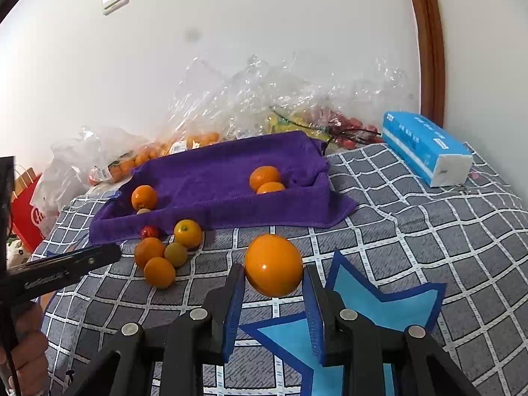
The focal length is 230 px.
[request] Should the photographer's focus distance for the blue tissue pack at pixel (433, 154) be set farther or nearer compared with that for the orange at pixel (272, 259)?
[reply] farther
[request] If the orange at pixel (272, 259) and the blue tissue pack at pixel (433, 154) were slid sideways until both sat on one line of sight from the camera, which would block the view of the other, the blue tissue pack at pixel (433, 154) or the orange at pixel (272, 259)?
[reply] the orange
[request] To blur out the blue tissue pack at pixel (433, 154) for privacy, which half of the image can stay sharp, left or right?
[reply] left
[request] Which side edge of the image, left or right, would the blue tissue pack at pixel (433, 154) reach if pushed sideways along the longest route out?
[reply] left
